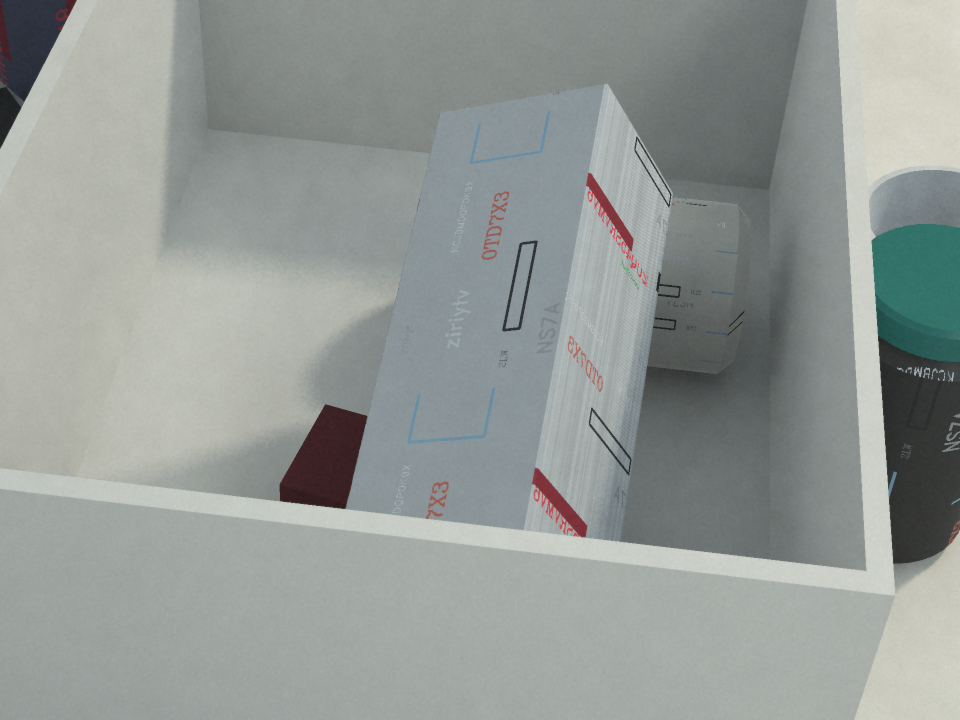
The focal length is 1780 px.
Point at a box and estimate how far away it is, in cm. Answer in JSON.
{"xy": [521, 322], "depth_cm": 60.9}
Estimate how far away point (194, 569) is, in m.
0.52
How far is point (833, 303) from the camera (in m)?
0.62
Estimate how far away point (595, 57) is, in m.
0.84
